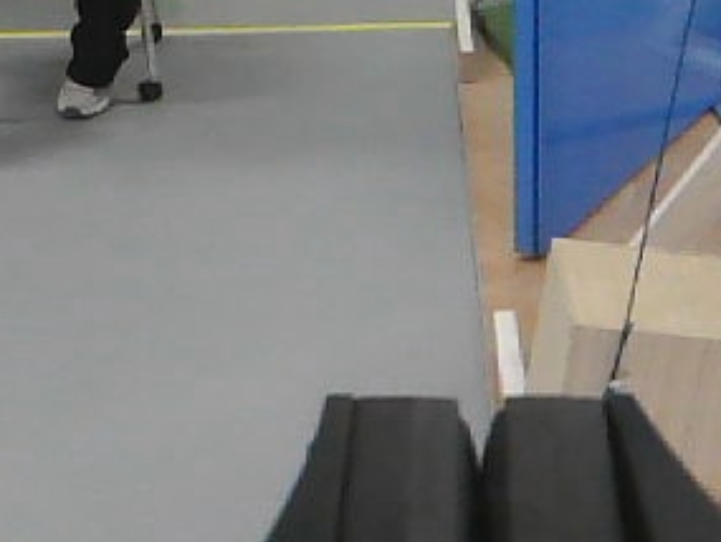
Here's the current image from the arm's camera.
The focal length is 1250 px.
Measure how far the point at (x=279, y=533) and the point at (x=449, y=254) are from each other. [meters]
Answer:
about 2.147 meters
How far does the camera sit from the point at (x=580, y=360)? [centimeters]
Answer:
about 135.7 centimeters
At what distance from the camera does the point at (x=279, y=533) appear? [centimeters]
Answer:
about 10.3 centimeters
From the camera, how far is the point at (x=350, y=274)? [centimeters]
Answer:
about 220.0 centimeters
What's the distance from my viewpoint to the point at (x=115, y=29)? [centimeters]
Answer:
about 292.7 centimeters
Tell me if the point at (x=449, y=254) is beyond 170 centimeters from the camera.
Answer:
yes
